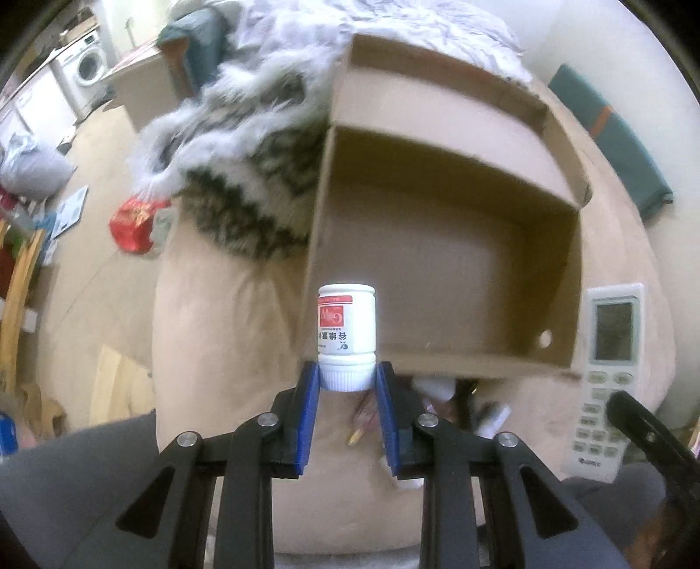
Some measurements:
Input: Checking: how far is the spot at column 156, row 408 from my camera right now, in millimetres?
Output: ~231 millimetres.
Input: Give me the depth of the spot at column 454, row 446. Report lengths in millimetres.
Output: ~64 millimetres.
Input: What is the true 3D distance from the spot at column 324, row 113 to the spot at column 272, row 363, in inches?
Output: ~10.3 inches.
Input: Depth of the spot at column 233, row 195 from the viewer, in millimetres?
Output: ~245 millimetres.
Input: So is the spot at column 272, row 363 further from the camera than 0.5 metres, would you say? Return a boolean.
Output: False
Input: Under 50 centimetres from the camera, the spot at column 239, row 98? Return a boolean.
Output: True
